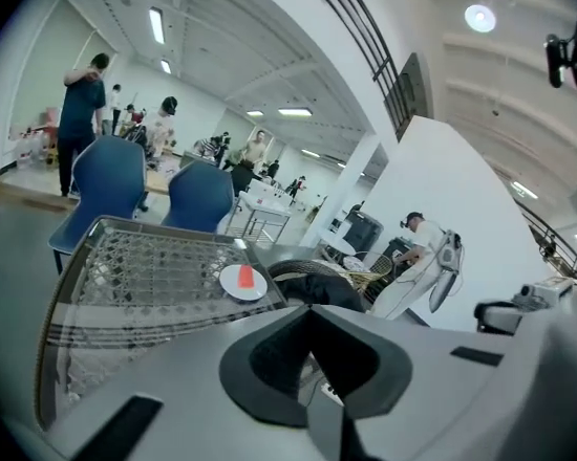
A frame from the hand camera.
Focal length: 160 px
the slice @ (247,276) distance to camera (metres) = 0.5
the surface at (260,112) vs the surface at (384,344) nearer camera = surface at (384,344)
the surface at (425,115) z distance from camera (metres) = 3.3
